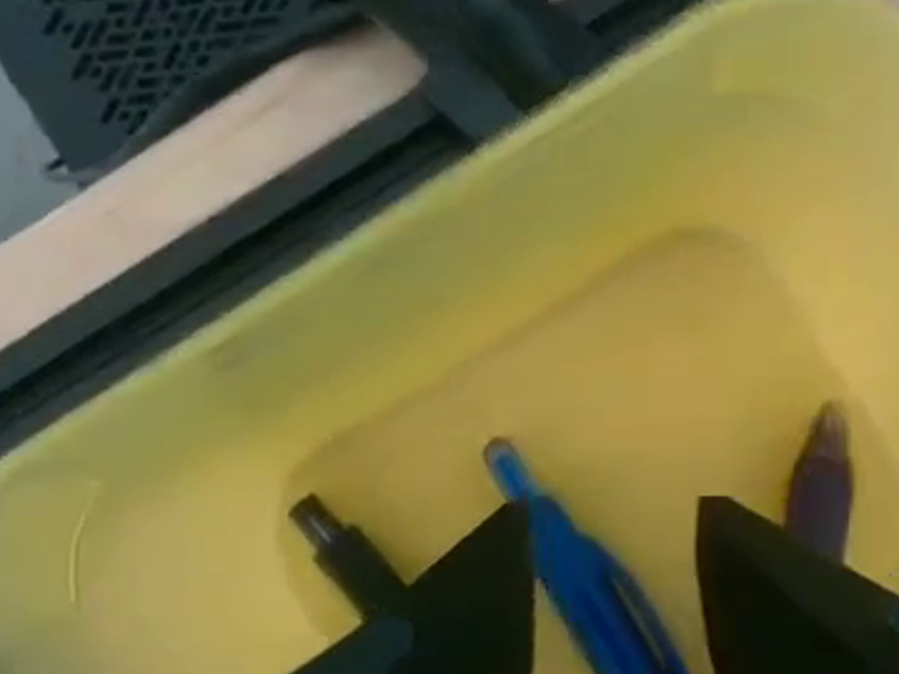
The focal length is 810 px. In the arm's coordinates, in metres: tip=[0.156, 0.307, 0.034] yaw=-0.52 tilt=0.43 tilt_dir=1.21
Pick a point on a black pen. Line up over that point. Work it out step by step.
Black pen: pixel (336, 549)
Spot straight below the gripper: (608, 516)
Error right in the image: about -0.048 m
Error up in the image: about -0.006 m
Image right, in the arm's axes = (cos(yaw), sin(yaw)) = (cos(-0.52), sin(-0.52)) = (0.868, -0.497)
Image up, in the arm's axes = (-sin(yaw), cos(yaw)) = (0.497, 0.868)
Move = error right * image right + error up * image up = -0.048 * (0.868, -0.497) + (-0.006) * (0.497, 0.868) = (-0.045, 0.019) m
Target = tip + move = (0.156, 0.307) + (-0.045, 0.019) = (0.111, 0.326) m
Length of the move = sqrt((-0.045)^2 + 0.019^2) = 0.049 m
Lined up before moving (within 0.02 m)? 0.049 >= 0.02, so no
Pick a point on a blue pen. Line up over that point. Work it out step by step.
Blue pen: pixel (594, 612)
Spot straight below the gripper: (608, 516)
Error right in the image: about -0.002 m
Error up in the image: about -0.016 m
Image right, in the arm's axes = (cos(yaw), sin(yaw)) = (cos(-0.52), sin(-0.52)) = (0.868, -0.497)
Image up, in the arm's axes = (-sin(yaw), cos(yaw)) = (0.497, 0.868)
Move = error right * image right + error up * image up = -0.002 * (0.868, -0.497) + (-0.016) * (0.497, 0.868) = (-0.010, -0.013) m
Target = tip + move = (0.156, 0.307) + (-0.010, -0.013) = (0.146, 0.294) m
Length of the move = sqrt((-0.010)^2 + (-0.013)^2) = 0.016 m
Lined up before moving (within 0.02 m)? 0.016 < 0.02, so yes
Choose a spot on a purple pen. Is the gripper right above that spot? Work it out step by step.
Purple pen: pixel (822, 472)
Spot straight below the gripper: (608, 516)
Error right in the image: about 0.038 m
Error up in the image: about 0.008 m
Image right, in the arm's axes = (cos(yaw), sin(yaw)) = (cos(-0.52), sin(-0.52)) = (0.868, -0.497)
Image up, in the arm's axes = (-sin(yaw), cos(yaw)) = (0.497, 0.868)
Move = error right * image right + error up * image up = 0.038 * (0.868, -0.497) + 0.008 * (0.497, 0.868) = (0.037, -0.012) m
Target = tip + move = (0.156, 0.307) + (0.037, -0.012) = (0.193, 0.295) m
Length of the move = sqrt(0.037^2 + (-0.012)^2) = 0.039 m
Lined up (within 0.02 m)? 0.039 >= 0.02, so no
